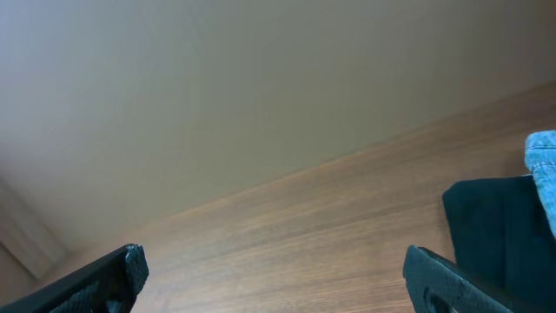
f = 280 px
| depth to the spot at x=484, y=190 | 31.4 cm. |
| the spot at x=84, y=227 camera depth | 86.8 cm. |
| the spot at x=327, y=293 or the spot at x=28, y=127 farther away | The spot at x=28, y=127. |
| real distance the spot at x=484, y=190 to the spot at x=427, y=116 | 27.8 cm. |
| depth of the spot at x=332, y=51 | 52.9 cm. |
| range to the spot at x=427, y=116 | 55.8 cm. |
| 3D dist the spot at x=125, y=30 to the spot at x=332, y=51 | 41.9 cm. |
